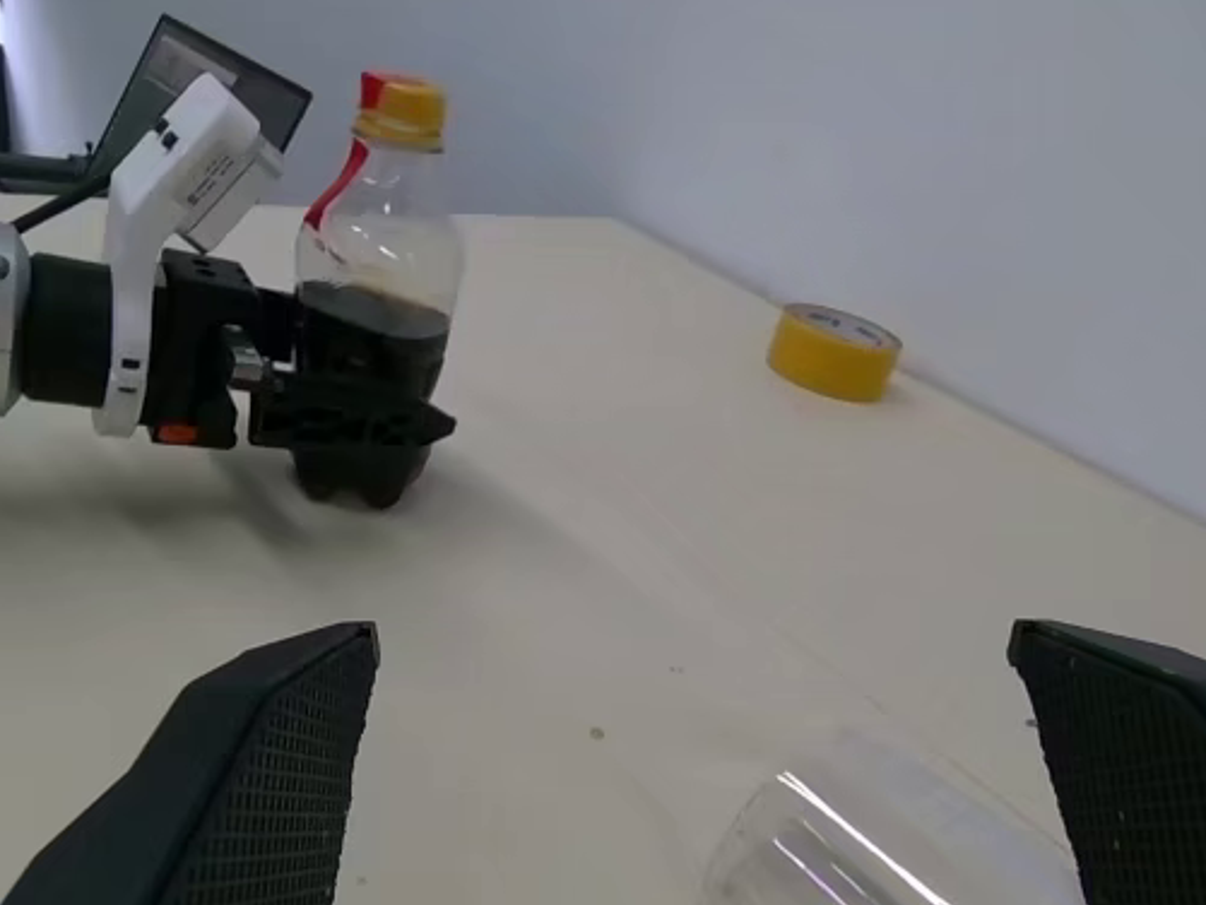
The breadth of the yellow cap located at (x=400, y=104) is about 2.6 cm.
